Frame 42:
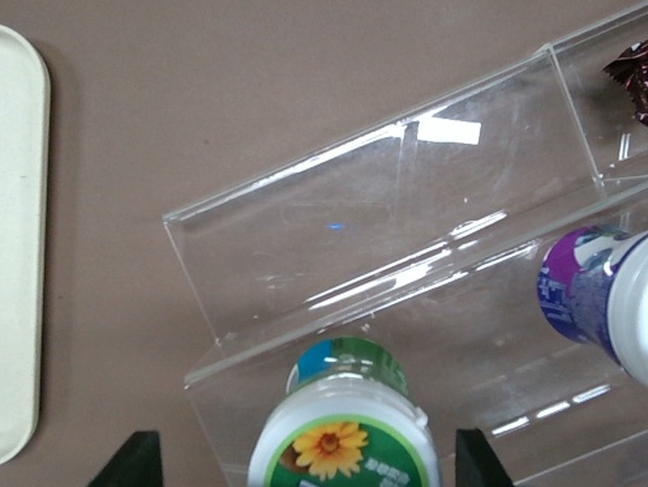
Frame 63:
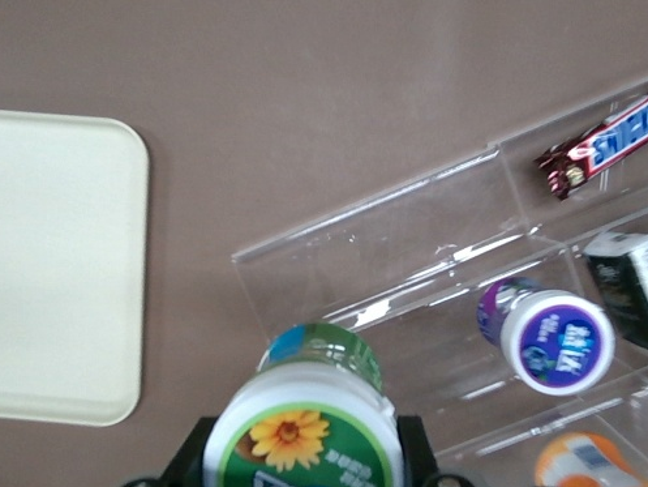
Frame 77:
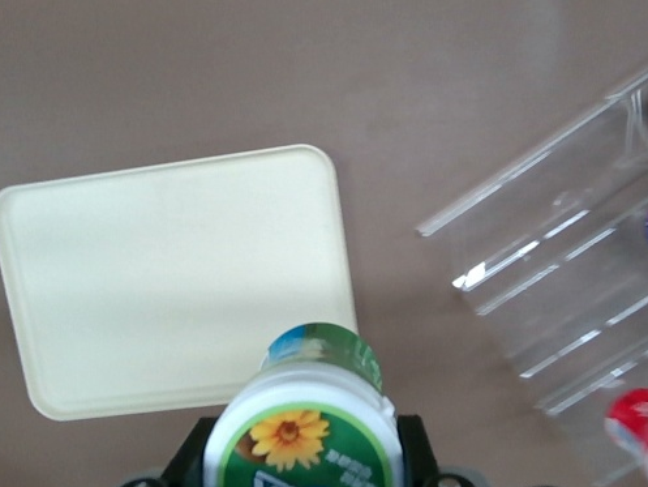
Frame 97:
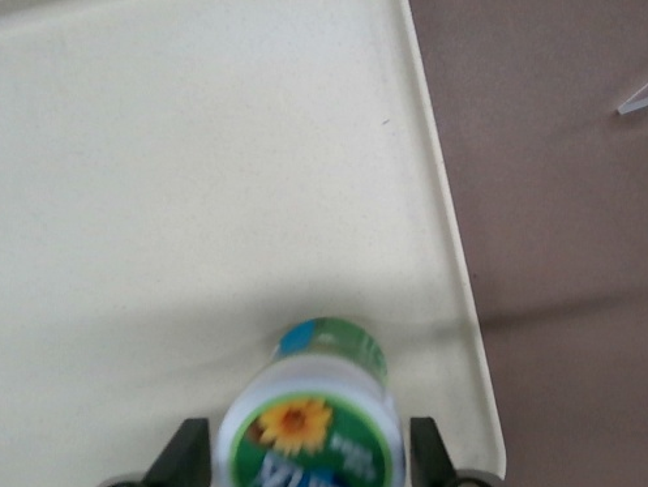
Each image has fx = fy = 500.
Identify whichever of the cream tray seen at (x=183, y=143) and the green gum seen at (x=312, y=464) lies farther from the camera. The more distant is the cream tray.
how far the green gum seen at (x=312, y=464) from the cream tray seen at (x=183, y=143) Estimated: 15.0 cm.
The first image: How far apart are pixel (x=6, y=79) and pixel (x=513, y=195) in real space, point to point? It's about 31.3 cm.
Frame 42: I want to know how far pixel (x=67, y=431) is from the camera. 31.6 cm from the camera.
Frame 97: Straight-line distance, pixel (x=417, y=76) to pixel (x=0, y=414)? Estimated: 24.5 cm.
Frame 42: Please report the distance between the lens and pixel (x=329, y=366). It's 18.3 cm away.
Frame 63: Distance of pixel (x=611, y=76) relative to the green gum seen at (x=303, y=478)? About 42.0 cm, straight-line.
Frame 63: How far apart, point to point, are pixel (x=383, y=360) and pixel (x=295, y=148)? 19.8 cm
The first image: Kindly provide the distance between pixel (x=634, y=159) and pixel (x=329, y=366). 23.1 cm or so.
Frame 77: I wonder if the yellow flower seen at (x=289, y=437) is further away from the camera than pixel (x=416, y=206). no
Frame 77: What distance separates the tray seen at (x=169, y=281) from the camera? Close to 56.0 cm.
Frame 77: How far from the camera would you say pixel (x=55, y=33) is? 55.1 cm from the camera.
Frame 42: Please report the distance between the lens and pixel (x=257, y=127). Maybe 30.6 cm.
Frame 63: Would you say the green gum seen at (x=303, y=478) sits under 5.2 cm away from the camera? no
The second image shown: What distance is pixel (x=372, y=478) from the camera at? Approximately 12.8 cm.
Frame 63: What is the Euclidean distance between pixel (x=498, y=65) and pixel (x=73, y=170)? About 37.1 cm apart.
